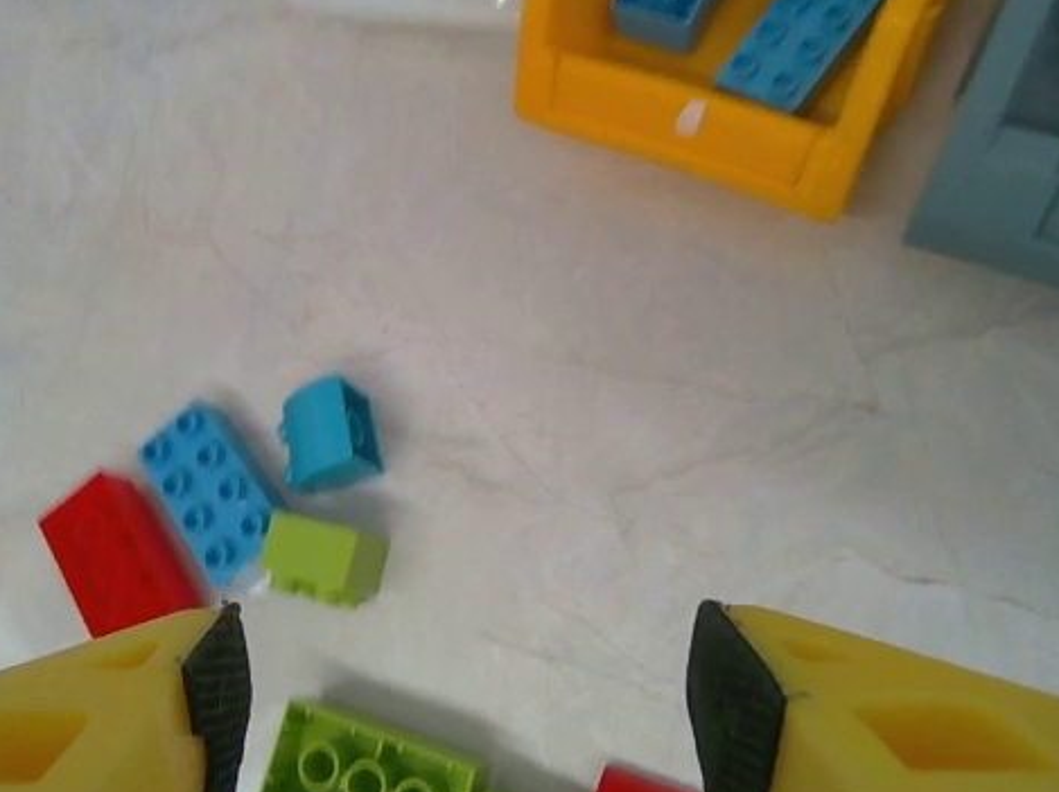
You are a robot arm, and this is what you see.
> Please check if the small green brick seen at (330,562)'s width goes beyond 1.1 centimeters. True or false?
True
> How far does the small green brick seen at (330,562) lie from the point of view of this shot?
Around 0.281 meters
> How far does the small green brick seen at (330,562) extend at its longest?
Around 0.040 meters
